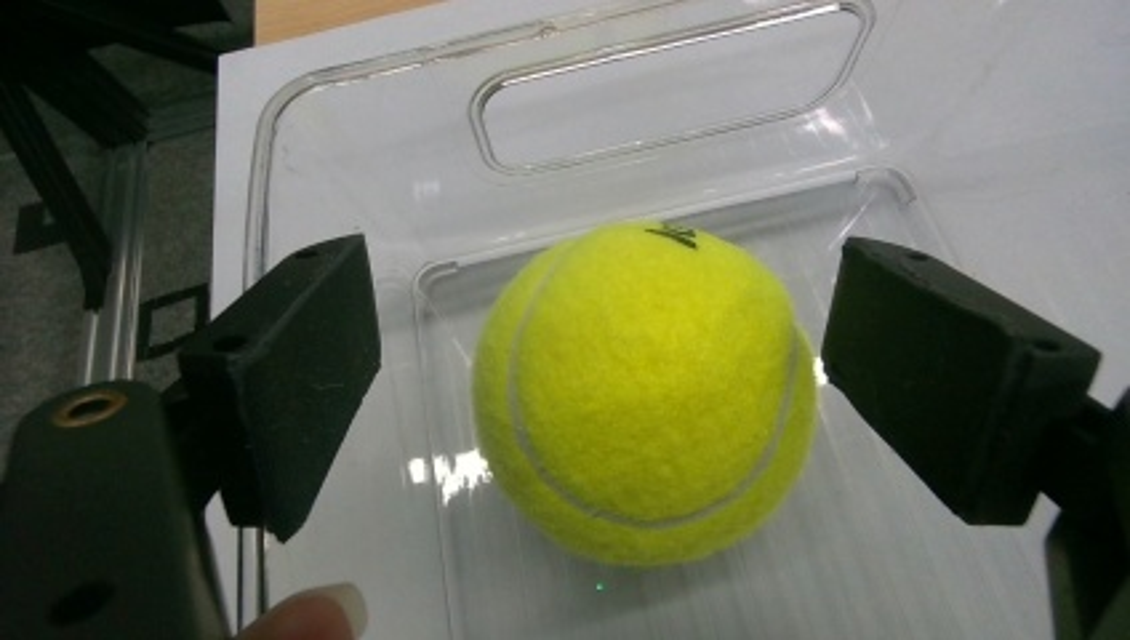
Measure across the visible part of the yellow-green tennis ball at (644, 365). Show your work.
Real span ≈ 5.6 cm
Opposite edges: (644, 225), (644, 564)
Span in pixels = 564 − 225 = 339 px
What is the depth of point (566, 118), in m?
0.19
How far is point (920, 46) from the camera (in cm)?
18.7
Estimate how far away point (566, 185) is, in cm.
18.1
